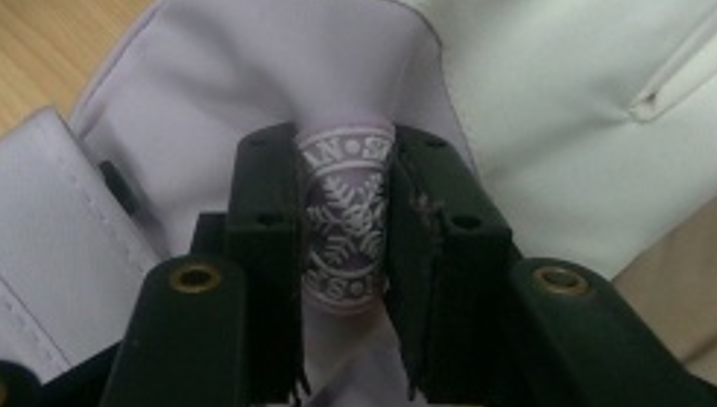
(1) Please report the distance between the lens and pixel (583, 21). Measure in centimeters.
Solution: Roughly 14.3 centimeters from the viewpoint.
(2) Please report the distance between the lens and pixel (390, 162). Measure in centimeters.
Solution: Roughly 10.5 centimeters from the viewpoint.
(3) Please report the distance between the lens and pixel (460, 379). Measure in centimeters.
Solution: Roughly 8.4 centimeters from the viewpoint.
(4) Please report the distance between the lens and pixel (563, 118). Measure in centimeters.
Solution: Roughly 15.4 centimeters from the viewpoint.
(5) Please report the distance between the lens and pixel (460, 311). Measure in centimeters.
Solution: Roughly 8.1 centimeters from the viewpoint.
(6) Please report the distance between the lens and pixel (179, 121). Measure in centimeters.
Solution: Roughly 14.3 centimeters from the viewpoint.
